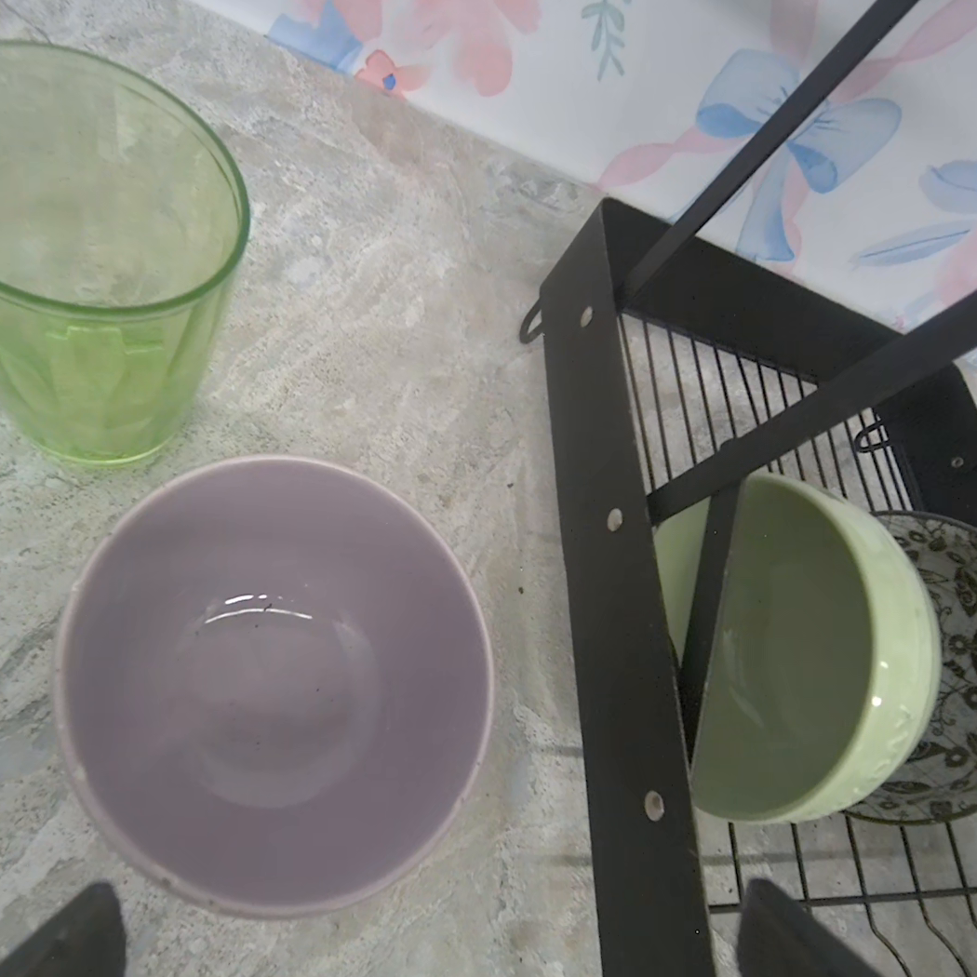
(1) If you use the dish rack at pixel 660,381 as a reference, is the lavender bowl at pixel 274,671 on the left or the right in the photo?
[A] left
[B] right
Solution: [A] left
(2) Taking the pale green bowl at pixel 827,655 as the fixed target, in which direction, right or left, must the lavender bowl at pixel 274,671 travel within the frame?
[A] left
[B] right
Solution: [B] right
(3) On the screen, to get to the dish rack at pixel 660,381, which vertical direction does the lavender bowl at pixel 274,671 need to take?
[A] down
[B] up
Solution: [B] up
